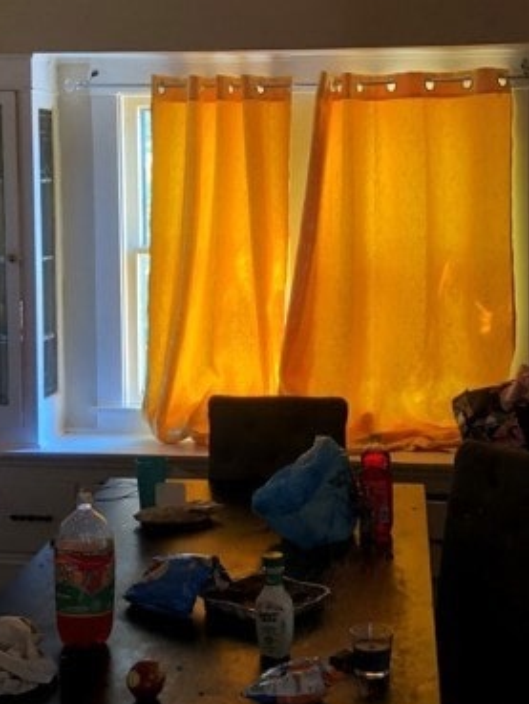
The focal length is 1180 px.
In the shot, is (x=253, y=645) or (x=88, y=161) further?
(x=88, y=161)

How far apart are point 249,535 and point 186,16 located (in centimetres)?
211

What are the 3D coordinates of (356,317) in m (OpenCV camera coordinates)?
(0.35, -0.13, 4.48)

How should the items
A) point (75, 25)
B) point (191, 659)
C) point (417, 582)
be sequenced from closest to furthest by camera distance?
1. point (191, 659)
2. point (417, 582)
3. point (75, 25)

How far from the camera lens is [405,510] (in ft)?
10.2

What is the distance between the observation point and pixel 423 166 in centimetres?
439

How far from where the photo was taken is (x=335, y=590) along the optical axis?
252 centimetres

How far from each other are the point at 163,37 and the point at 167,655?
265 centimetres

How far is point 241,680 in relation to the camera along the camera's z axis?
2068 mm

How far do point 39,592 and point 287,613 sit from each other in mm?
642

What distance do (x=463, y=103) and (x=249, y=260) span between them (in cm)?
101

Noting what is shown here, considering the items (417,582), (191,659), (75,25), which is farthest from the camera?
(75,25)

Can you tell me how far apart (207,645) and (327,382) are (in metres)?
2.38

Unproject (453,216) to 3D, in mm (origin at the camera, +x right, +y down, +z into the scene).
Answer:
(711, -510, 4415)

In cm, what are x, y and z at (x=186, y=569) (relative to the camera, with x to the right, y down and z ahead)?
(-16, 43, 241)

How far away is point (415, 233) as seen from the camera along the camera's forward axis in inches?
174

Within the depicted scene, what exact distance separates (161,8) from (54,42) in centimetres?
42

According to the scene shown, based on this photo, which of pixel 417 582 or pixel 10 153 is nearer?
pixel 417 582

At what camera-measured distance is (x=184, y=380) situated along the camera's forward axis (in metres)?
4.62

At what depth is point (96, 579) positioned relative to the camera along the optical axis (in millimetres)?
2164

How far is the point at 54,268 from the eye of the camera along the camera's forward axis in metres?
4.71

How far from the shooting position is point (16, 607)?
7.95 ft

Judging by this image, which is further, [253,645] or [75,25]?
[75,25]
